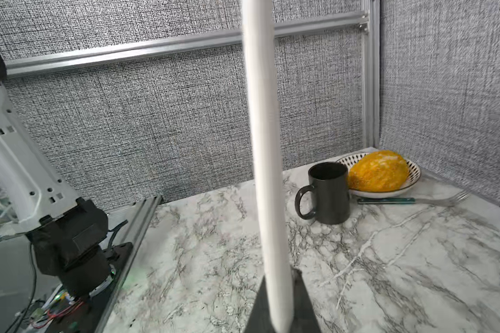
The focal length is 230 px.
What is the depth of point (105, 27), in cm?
56.5
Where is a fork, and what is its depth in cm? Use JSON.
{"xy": [449, 202], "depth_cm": 47.2}
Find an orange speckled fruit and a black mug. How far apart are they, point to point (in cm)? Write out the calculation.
Orange speckled fruit: pixel (380, 172), depth ≈ 50.3 cm
Black mug: pixel (337, 213), depth ≈ 45.8 cm
Difference across the image ≈ 12.9 cm
Depth difference = 50.3 - 45.8 = 4.5 cm
Total distance = √(difference across the image² + depth difference²) = √(12.9² + 4.5²) = 13.7 cm
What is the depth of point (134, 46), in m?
0.571
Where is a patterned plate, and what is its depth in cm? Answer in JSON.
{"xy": [376, 195], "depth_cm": 49.2}
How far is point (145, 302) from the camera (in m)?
0.369
